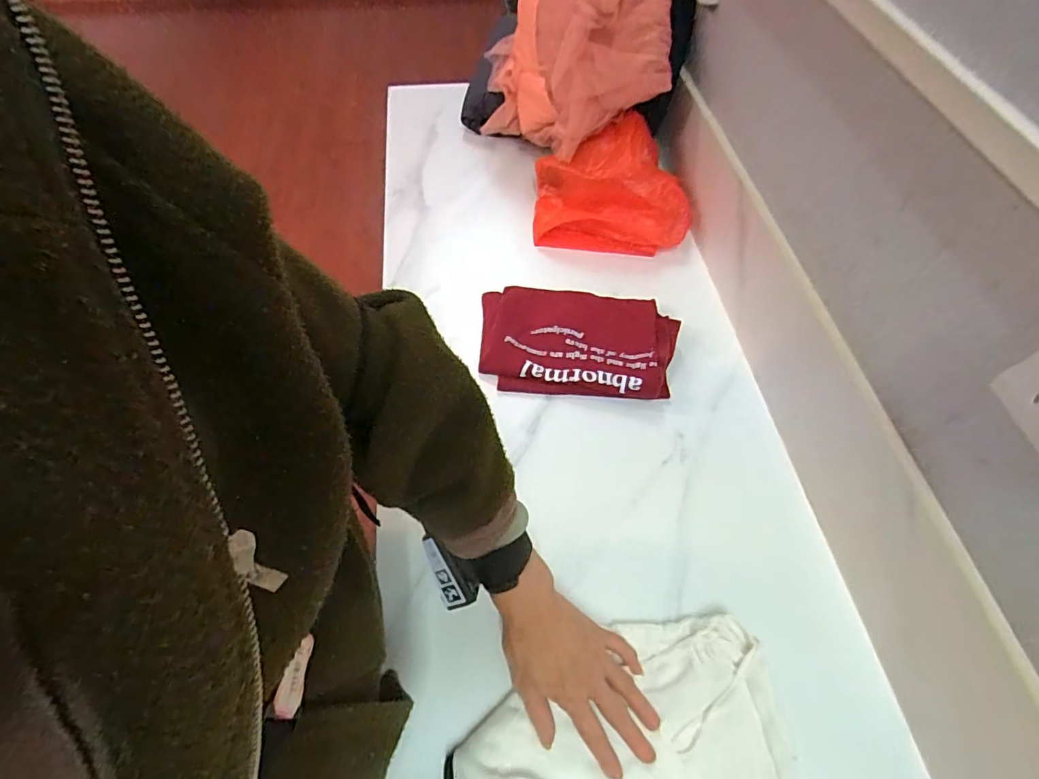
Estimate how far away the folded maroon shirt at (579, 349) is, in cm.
64.8
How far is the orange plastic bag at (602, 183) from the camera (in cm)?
73.6
